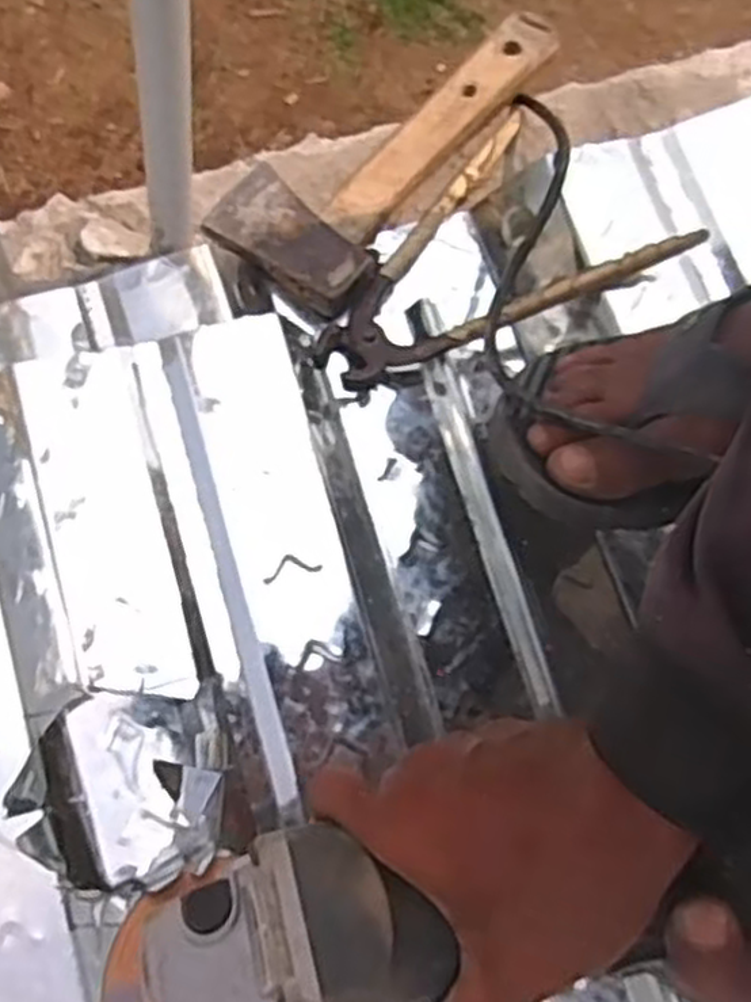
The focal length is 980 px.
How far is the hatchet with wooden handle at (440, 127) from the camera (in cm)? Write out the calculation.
Endpoints: (530, 13), (291, 301)
Physical span ≈ 22.4 cm
Apparent span = √((530 − 291)² + (301 − 13)²) = 374 px
Depth = focal length × physical span / apparent span = 980 × 22.4 / 374 = 58.7 cm
